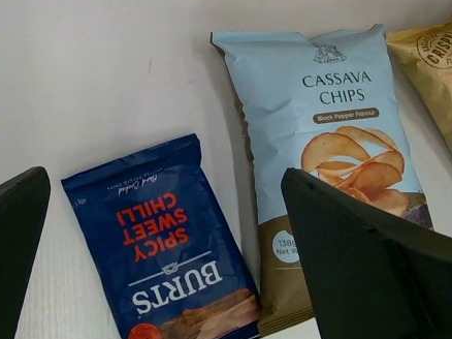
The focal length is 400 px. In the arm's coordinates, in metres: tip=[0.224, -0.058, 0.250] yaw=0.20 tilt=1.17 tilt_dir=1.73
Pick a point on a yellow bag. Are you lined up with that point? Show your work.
Yellow bag: pixel (451, 60)
Going straight down, the gripper lands at: (142, 221)
Offset right in the picture ≈ 0.289 m
Offset up in the picture ≈ 0.153 m
Picture right, in the arm's axes = (cos(yaw), sin(yaw)) = (cos(0.20), sin(0.20)) = (0.980, 0.199)
Picture up, in the arm's axes = (-sin(yaw), cos(yaw)) = (-0.199, 0.980)
Move = offset right × picture right + offset up × picture up = 0.289 × (0.980, 0.199) + 0.153 × (-0.199, 0.980) = (0.253, 0.207) m
Target = tip + move = (0.224, -0.058) + (0.253, 0.207) = (0.477, 0.149) m
Length of the move = √(0.253² + 0.207²) = 0.327 m
Lined up (within 0.02 m)? 0.327 ≥ 0.02, so no
